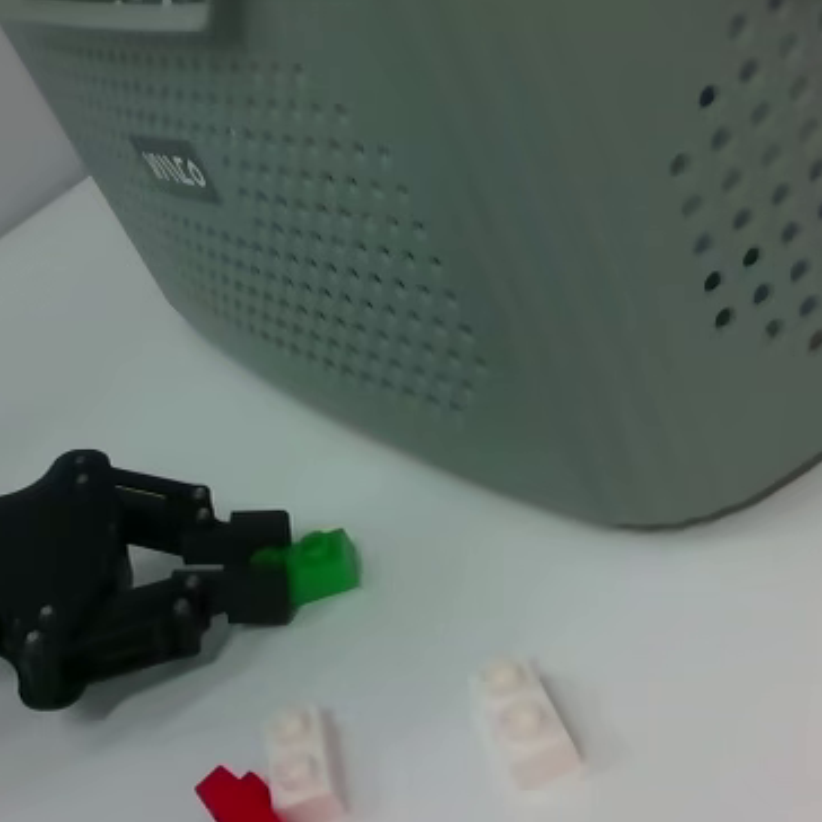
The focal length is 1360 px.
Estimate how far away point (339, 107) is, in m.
0.316
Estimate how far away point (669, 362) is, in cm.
31.5
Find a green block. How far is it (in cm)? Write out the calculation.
Position in the image: (310, 565)
Edge pixels: (300, 539), (325, 599)
Apparent span = sqrt((325 - 300)^2 + (599 - 539)^2) = 65 px
Physical span ≈ 1.9 cm
Depth = focal length * physical span / apparent span = 1360 * 1.9 / 65 = 39.8 cm
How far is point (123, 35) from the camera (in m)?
0.381
